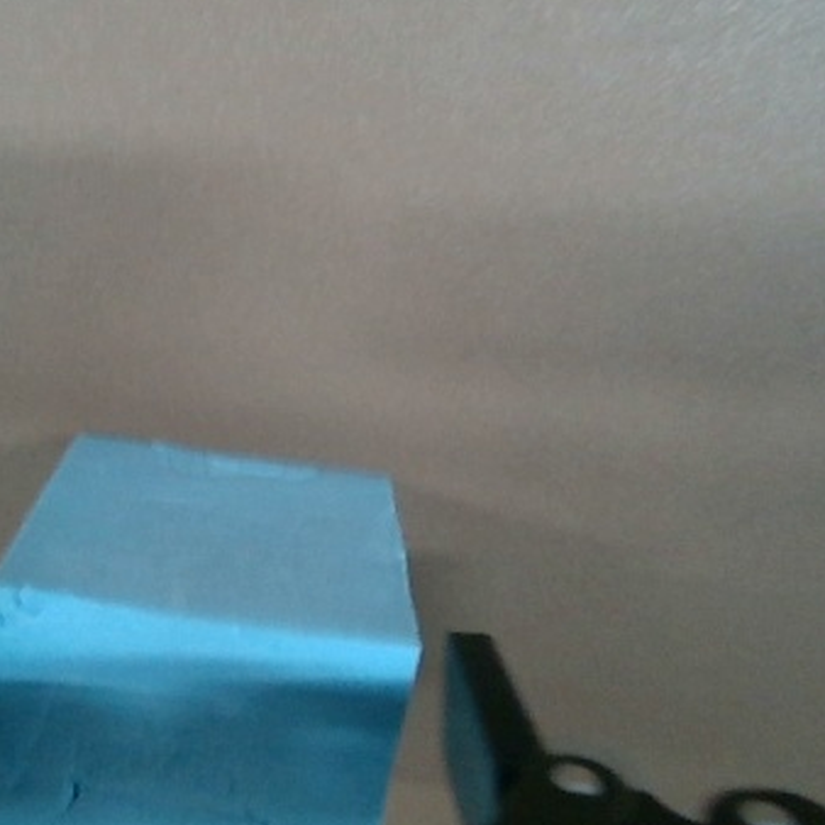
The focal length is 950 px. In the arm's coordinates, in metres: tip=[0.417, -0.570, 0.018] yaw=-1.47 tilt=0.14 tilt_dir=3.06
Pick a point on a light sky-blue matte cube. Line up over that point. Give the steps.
Light sky-blue matte cube: at (196, 713)
Where the gripper would land: (216, 702)
Gap right in the picture ≈ 0.000 m
Gap up in the picture ≈ 0.020 m
Picture right, in the arm's axes = (cos(yaw), sin(yaw)) = (cos(-1.47), sin(-1.47)) = (0.101, -0.995)
Picture up, in the arm's axes = (-sin(yaw), cos(yaw)) = (0.995, 0.101)
Move = gap right · picture right + gap up · picture up = 0.000 · (0.101, -0.995) + 0.020 · (0.995, 0.101) = (0.020, 0.002) m
Target = tip + move = (0.417, -0.570) + (0.020, 0.002) = (0.437, -0.568) m
Length of the move = √(0.020² + 0.002²) = 0.02010 m
Lined up already (within 0.02 m)? 0.02010 ≥ 0.02, so no
